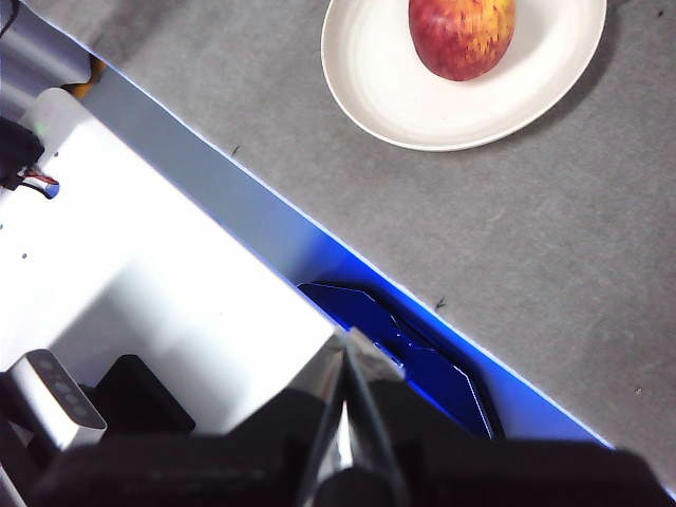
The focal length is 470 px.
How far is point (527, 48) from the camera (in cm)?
34.6
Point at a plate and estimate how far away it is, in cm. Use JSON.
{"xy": [391, 86], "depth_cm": 37.4}
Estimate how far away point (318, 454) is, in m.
0.09
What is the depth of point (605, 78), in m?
0.33
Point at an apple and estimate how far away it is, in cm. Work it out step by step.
Pixel: (462, 35)
Edges: (412, 40), (510, 40)
Size in pixels = 510 − 412 = 98 px
Physical size ≈ 6.4 cm
Depth = focal length × physical size / size in pixels = 470 × 6.4 / 98 = 30.7 cm
